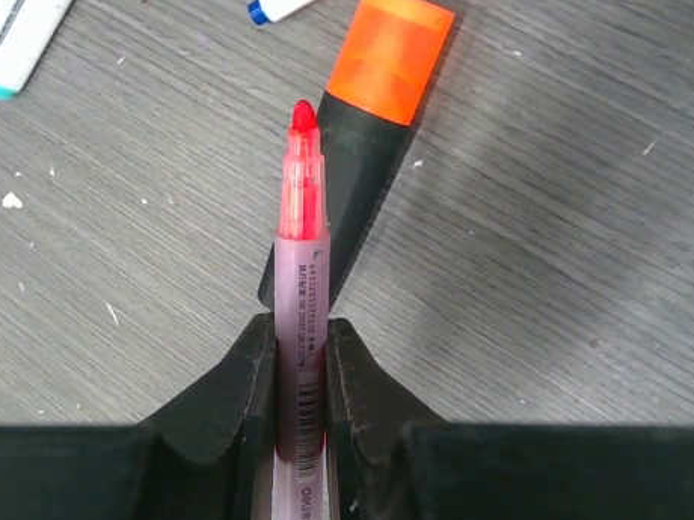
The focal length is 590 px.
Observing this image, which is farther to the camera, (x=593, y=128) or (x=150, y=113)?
(x=150, y=113)

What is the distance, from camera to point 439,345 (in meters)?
0.194

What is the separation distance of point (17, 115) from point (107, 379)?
4.48 inches

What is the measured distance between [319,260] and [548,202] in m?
0.086

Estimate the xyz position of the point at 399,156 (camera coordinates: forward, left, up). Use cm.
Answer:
(18.4, -1.6, 3.2)

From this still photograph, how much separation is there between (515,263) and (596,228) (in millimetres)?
24

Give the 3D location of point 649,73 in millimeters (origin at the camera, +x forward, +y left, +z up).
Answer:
(159, -79, 49)

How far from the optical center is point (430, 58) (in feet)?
0.538

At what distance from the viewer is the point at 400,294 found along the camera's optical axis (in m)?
0.195

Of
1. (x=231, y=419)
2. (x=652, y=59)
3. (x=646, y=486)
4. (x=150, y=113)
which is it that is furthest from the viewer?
(x=150, y=113)

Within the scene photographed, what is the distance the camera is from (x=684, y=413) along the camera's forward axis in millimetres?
175

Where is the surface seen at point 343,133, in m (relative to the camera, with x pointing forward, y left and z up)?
(0.172, 0.001, 0.037)

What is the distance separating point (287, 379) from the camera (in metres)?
0.122

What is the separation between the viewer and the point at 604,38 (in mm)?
160

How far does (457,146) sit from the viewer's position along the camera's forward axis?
178 millimetres

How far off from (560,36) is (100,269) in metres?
0.183

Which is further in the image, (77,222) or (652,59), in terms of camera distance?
(77,222)

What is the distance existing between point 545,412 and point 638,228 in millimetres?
63

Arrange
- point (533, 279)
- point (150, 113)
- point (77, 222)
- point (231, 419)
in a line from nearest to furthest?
1. point (231, 419)
2. point (533, 279)
3. point (150, 113)
4. point (77, 222)

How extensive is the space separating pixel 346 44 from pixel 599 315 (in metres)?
0.107

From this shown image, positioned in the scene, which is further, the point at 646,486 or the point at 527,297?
the point at 527,297

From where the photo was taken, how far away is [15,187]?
9.32 inches

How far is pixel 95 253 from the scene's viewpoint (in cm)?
23.1
